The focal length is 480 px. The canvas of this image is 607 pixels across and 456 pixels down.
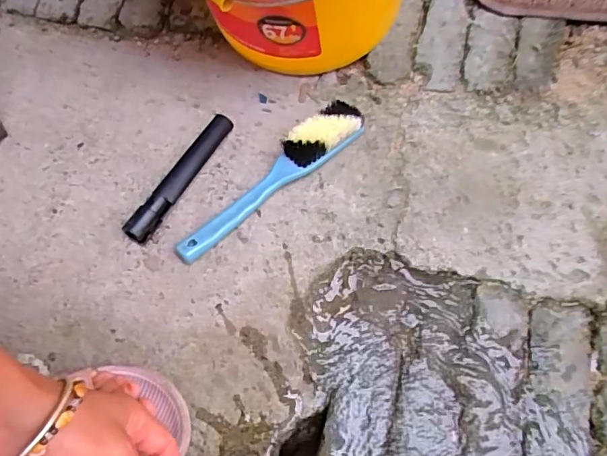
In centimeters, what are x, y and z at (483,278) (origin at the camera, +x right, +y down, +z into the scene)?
(16.7, 4.7, 44.5)

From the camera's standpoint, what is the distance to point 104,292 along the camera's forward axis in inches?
17.54

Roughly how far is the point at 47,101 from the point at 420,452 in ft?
1.740

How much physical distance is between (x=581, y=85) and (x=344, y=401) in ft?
1.419

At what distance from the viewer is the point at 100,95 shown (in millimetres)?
548

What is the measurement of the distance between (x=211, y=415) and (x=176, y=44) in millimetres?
429

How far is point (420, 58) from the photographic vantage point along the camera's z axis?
551mm

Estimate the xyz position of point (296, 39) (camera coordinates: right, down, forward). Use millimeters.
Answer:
(-7, -190, 486)

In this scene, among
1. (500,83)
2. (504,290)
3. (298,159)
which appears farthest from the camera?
(500,83)

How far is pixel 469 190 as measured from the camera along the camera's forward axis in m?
0.482

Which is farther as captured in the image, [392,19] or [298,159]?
[392,19]

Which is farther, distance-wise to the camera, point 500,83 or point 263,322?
point 500,83

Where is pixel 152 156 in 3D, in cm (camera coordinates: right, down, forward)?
(-16.0, -7.6, 51.1)

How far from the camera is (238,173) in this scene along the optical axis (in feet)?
1.644

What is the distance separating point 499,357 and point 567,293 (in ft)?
0.291

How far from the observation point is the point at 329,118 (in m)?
0.497

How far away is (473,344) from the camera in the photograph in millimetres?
422

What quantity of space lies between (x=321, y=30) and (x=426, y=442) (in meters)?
0.389

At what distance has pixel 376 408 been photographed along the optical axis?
40.7 centimetres

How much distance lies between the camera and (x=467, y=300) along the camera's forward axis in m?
0.439

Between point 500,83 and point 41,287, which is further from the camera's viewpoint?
point 500,83

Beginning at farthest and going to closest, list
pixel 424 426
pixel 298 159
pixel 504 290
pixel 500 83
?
pixel 500 83
pixel 298 159
pixel 504 290
pixel 424 426

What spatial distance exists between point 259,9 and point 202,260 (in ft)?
0.786
